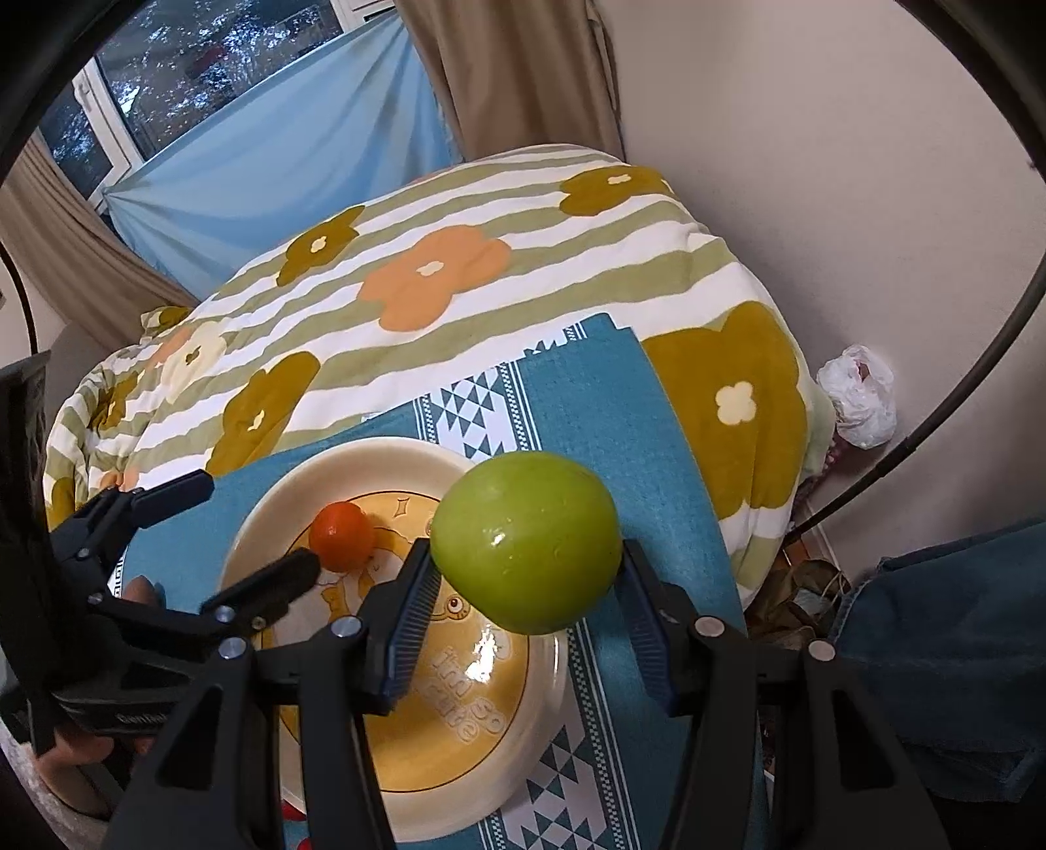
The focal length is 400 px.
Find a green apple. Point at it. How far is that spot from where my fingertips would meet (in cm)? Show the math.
Where the fingertips would meet: pixel (527, 558), depth ≈ 12.9 cm
Green apple: pixel (524, 532), depth ≈ 8.9 cm
Forward = object depth - fingertip depth = 8.9 - 12.9 = -4.0 cm
Right of the fingertips ≈ -0.1 cm
Down from the fingertips ≈ -1.7 cm
Distance = sqrt(forward^2 + right^2 + down^2) = sqrt((-4.0)^2 + (-0.1)^2 + (-1.7)^2) = 4.3 cm
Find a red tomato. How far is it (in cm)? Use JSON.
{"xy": [339, 532], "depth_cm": 17.6}
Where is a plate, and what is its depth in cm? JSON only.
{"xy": [474, 724], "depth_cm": 14.5}
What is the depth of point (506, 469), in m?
0.102
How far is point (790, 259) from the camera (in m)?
0.556
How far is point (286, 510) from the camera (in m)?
0.203
